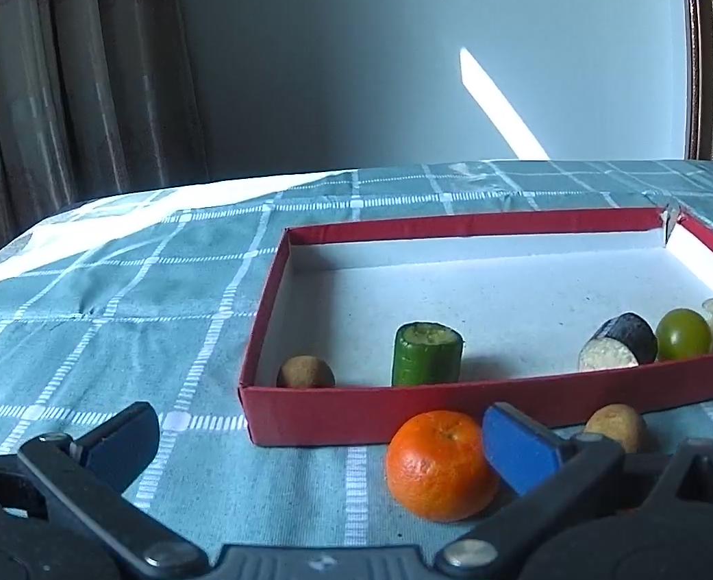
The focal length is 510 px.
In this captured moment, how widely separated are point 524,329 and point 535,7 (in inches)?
37.48

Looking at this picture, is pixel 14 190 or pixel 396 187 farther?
pixel 14 190

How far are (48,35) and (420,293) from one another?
2.891 feet

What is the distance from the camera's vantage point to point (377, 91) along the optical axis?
1.115m

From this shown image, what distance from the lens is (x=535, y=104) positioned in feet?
3.379

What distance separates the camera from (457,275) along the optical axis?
34.0cm

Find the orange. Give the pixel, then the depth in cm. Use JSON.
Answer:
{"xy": [441, 463], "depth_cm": 16.4}

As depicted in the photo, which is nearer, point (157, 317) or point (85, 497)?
point (85, 497)

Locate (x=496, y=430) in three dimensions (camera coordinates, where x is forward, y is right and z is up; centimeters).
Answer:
(13.0, 3.8, -3.8)

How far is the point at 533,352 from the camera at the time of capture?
25.9cm

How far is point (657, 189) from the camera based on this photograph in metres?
0.506

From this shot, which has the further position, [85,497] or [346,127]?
[346,127]

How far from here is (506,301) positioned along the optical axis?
30.6cm

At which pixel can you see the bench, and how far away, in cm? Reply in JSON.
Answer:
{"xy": [63, 316], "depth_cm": 33.0}

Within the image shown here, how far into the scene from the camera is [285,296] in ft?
1.053

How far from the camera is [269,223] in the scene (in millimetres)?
469

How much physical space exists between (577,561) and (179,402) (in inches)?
8.68

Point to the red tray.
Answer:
(535, 405)

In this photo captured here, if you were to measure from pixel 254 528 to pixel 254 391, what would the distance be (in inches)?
2.12

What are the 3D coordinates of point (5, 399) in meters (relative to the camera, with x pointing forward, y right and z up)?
(0.240, -0.201, -0.064)
